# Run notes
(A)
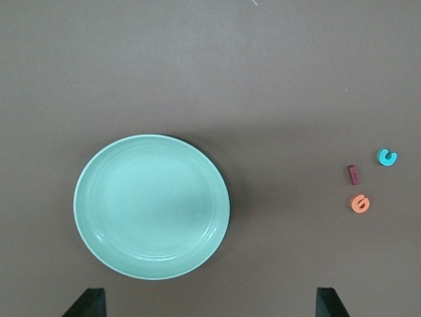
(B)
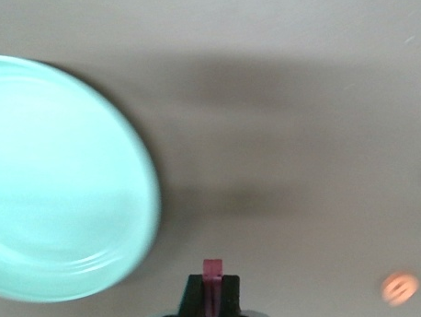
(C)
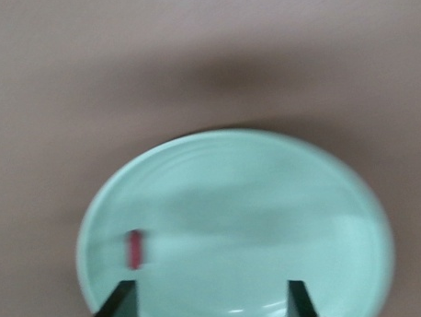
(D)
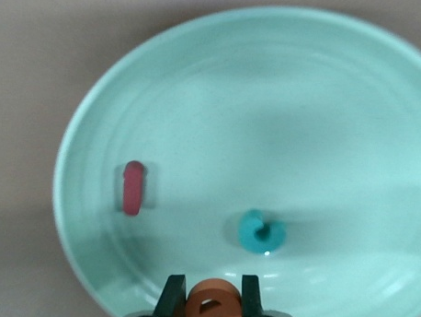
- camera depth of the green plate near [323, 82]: 0.15 m
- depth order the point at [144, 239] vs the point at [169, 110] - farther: the point at [144, 239]
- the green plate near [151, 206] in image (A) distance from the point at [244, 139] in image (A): 0.15 m
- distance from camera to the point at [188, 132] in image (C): 0.22 m
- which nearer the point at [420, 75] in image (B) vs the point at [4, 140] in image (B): the point at [420, 75] in image (B)
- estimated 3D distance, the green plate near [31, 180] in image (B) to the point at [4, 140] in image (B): 0.04 m
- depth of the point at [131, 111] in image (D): 0.16 m
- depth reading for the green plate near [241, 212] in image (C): 0.23 m
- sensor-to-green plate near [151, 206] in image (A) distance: 0.48 m
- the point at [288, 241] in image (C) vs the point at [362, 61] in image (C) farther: the point at [288, 241] in image (C)
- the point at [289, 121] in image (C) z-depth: 0.22 m
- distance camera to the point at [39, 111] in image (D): 0.17 m
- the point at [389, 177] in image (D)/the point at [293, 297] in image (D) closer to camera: the point at [389, 177] in image (D)
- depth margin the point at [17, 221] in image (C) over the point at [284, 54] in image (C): 0.05 m
